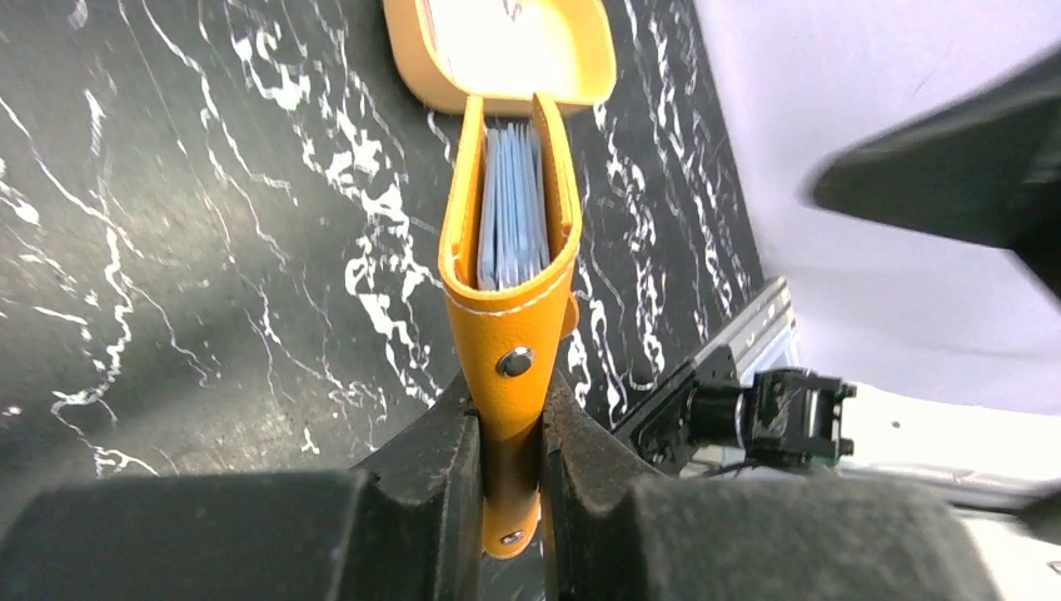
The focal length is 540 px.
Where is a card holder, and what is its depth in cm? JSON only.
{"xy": [513, 312], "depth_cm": 8.6}
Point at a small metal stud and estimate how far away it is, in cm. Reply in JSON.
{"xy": [517, 359], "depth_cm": 9.4}
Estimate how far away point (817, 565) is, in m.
0.030
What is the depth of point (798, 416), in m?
0.445
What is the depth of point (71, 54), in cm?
23.9
